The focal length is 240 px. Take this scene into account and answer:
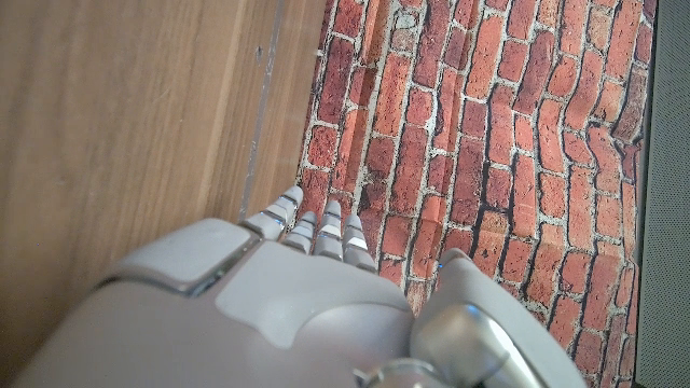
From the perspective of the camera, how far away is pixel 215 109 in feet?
0.574

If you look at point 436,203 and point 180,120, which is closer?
point 180,120

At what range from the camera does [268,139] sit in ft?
0.997

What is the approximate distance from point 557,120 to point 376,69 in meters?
0.473

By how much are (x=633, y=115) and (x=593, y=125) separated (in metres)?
0.099

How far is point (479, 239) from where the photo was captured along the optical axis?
53.7 centimetres

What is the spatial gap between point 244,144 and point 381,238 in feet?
1.258

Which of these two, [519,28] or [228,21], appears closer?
[228,21]

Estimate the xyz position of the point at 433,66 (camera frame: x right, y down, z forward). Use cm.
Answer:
(19.9, -29.7, 56.5)

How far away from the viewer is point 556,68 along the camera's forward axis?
581 mm

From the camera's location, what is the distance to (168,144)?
5.29 inches

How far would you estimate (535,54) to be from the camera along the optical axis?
1.896ft

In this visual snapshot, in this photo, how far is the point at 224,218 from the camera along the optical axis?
0.217 meters

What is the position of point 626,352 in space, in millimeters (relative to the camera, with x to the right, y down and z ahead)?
(647, 325, 560)

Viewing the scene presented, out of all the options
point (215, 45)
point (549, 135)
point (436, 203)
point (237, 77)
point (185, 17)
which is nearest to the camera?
point (185, 17)

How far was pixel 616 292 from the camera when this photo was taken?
0.547 meters

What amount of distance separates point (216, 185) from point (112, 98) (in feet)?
0.324

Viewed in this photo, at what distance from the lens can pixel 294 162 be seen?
19.00 inches

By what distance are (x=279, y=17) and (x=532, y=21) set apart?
639mm

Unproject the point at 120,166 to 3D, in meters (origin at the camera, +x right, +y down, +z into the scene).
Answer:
(-0.103, -0.015, 0.108)

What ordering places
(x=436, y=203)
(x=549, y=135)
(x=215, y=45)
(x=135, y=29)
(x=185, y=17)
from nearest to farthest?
(x=135, y=29), (x=185, y=17), (x=215, y=45), (x=436, y=203), (x=549, y=135)

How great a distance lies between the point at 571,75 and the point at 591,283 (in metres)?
0.459

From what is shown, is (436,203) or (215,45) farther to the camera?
(436,203)
